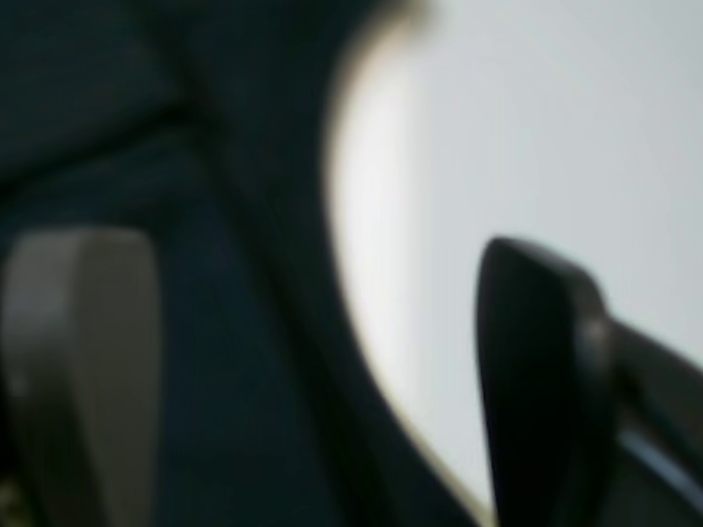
Figure out whether the spot at [517, 72] or the spot at [619, 499] is nearer the camera.
spot at [619, 499]
I want to know how far the spot at [692, 224] is from the camera. (in cm) Leave out the unit.
22.3
distance camera the spot at [423, 67]
(in cm) Leave out the unit.
23.7
Depth comparison between the spot at [601, 114] and the spot at [632, 485]: which is farther?
spot at [601, 114]
Camera distance of the spot at [405, 406]? (in cm) Leave out the unit.
19.4
How far is it from the spot at [423, 67] over to the spot at [692, 224]? (in cm) Leave out the unit.
8.1
